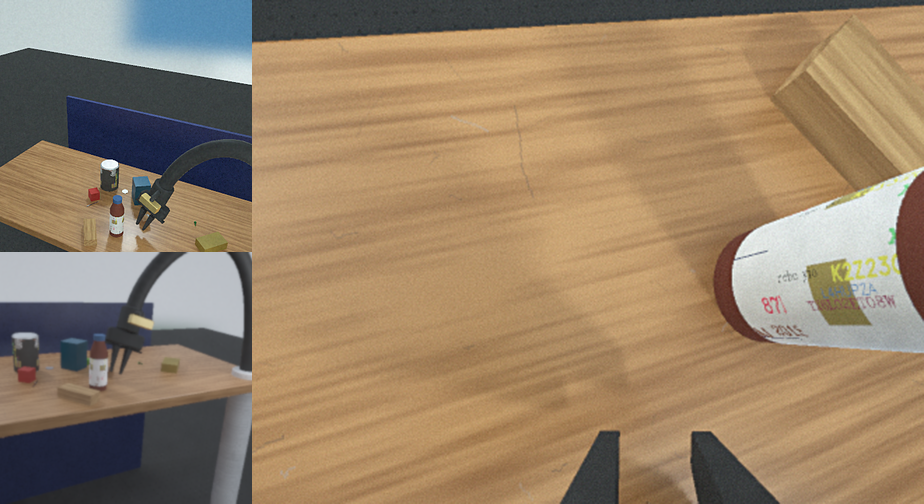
**Depth estimate for the bottle seen at <921, 261>, please. No need to be exact.**
9 cm

**Based on this photo, what's the distance between pixel <735, 432> and the block seen at <865, 109>? No need to be exact.**
14 cm

**Please determine how far apart the bottle seen at <921, 261> and pixel <395, 190> are. No need to be exact.**
15 cm

**Tell me if the block seen at <865, 109> is beyond 7 cm from the camera. True or false?**
true

**Depth of pixel <395, 190> from the viewer? No need to be exact.**
16 cm

**How far is it from pixel <395, 328> over to pixel <664, 233>? No need to be exact.**
10 cm

**I want to know how far pixel <664, 233> is from the camera. No need to be exact.**
18 cm

